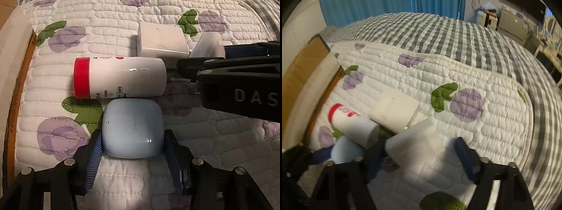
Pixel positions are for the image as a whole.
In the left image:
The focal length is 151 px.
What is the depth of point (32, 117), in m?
0.113
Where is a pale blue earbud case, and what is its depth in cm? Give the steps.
Position in the image: (132, 128)
Edge pixels: (102, 128), (164, 129)
Apparent size = √((164 − 102)² + (129 − 128)²) = 62 px
Real size ≈ 4.5 cm
Depth = focal length × real size ÷ apparent size = 151 × 4.5 ÷ 62 = 11.0 cm
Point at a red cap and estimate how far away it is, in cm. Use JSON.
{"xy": [82, 78], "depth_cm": 10.7}
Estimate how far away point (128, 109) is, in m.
0.112
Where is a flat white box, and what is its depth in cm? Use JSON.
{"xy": [161, 40], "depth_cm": 14.2}
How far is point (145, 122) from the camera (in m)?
0.107
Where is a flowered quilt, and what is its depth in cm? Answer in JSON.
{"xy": [113, 8], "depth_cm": 17.7}
